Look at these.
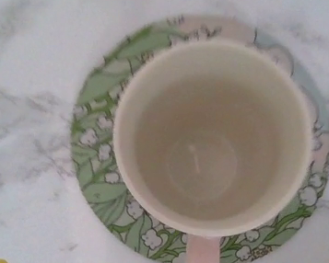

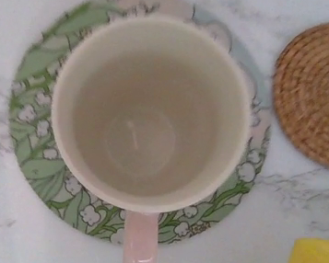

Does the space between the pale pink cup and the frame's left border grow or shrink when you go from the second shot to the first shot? grow
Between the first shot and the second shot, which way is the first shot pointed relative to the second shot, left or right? left
